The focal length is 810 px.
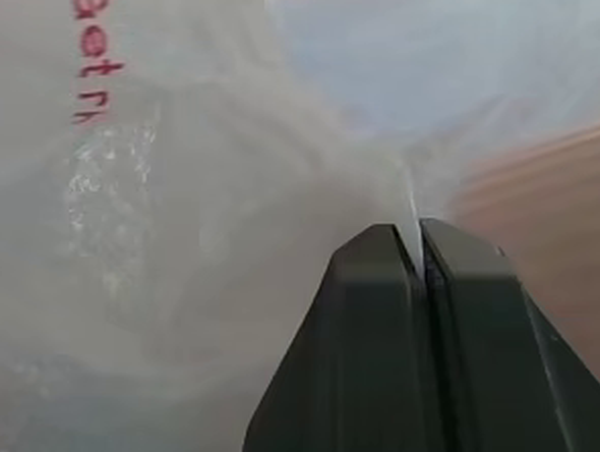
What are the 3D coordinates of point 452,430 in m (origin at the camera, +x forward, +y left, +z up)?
(0.064, -0.012, -0.016)

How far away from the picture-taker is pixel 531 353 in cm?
6.9

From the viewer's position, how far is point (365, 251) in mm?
88

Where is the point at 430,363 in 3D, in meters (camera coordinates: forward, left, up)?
(0.071, -0.012, -0.012)

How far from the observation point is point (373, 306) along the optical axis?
0.075 meters

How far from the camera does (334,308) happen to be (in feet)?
0.248

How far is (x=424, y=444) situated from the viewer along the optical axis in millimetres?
62

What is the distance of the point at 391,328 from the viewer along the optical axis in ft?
0.235

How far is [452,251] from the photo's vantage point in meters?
0.084

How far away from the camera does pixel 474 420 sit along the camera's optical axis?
6.3cm

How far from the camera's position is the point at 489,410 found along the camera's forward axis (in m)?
0.063
